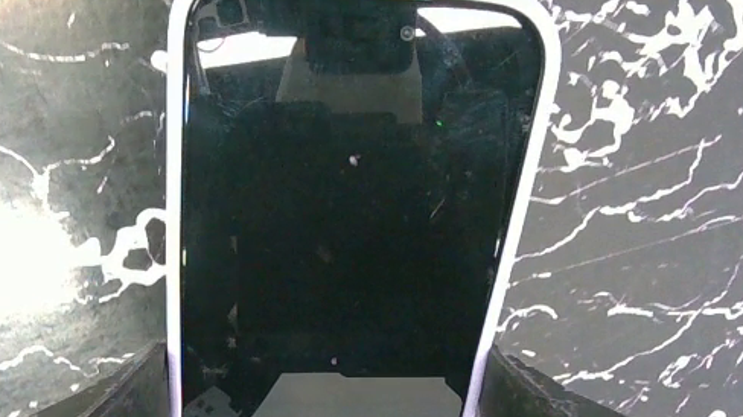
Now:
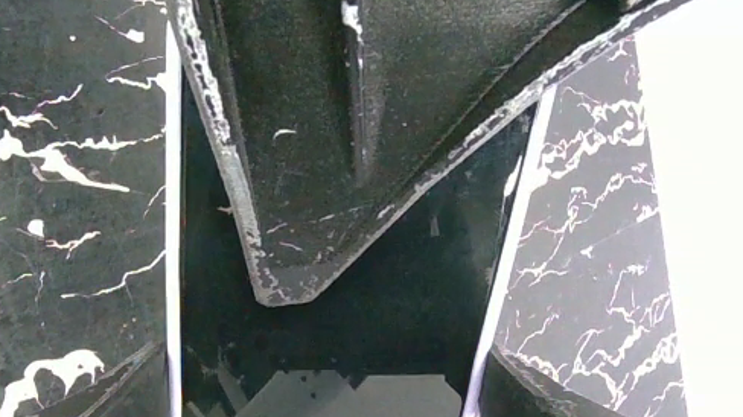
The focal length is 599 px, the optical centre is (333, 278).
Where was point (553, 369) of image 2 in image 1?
out of view
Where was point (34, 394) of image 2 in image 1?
[144, 245]
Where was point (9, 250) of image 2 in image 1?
[130, 83]
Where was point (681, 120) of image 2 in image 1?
out of view
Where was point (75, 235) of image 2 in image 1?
hidden
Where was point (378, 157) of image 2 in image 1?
moved
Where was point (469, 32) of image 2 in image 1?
out of view
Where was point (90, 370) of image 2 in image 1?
hidden
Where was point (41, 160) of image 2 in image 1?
out of view
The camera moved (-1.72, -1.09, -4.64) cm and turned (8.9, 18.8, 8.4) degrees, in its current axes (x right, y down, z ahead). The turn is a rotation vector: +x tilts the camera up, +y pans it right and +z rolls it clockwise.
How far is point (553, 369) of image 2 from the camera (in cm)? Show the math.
Same point in image 1: out of view, so can't triangulate
Depth by eye ~ 43.5 cm
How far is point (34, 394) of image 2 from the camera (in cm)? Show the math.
Same point in image 1: (144, 245)
Lens distortion: small
Corrected for the turn = (144, 245) rotated by (-8.9, -18.8, -8.4) degrees = (-106, 391)
Shift in x = -106 - 34 = -140 px
Pixels from centre = -106 - 333 = -439 px
Depth = (focal length * move right - pixels from centre * move ahead) / shift = (599 * (-1.72) - (-439) * (-4.64)) / (-140) = (-1030.28 - 2036.96) / (-140) = -3067.24 / (-140) = 21.9 cm
